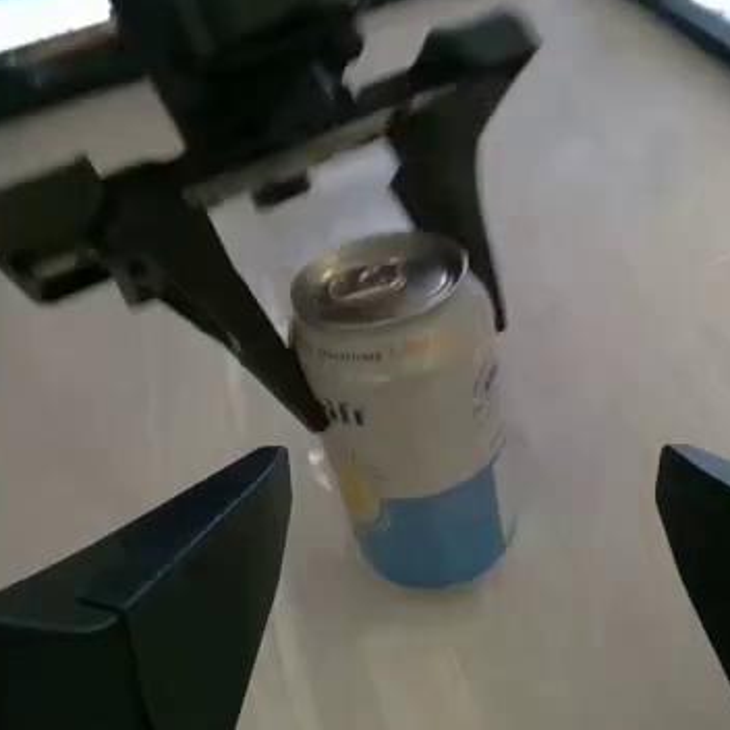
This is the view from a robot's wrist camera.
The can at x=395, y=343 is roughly 5.3 centimeters across.
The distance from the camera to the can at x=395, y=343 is 18.1 centimeters.
